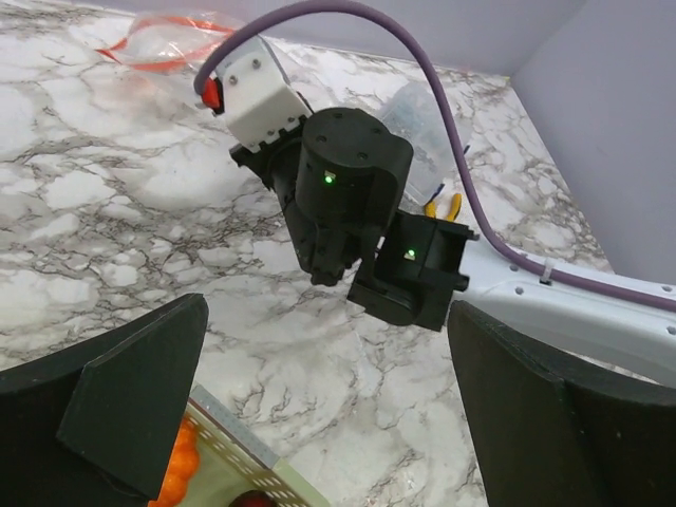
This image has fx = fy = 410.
The spot at [43, 465] closer than the spot at [362, 227]? (Y/N)
Y

Quick one: depth of the spot at [40, 269]? Round it.
The distance between the camera and the spot at [40, 269] comes out to 35 cm.

Quick check: how far is the spot at [323, 39] from the spot at [40, 269]? Round it.
The straight-line distance between the spot at [323, 39] and the spot at [40, 269] is 52 cm.

Would the spot at [369, 254] be more than 60 cm from the camera in this shot? (Y/N)
N

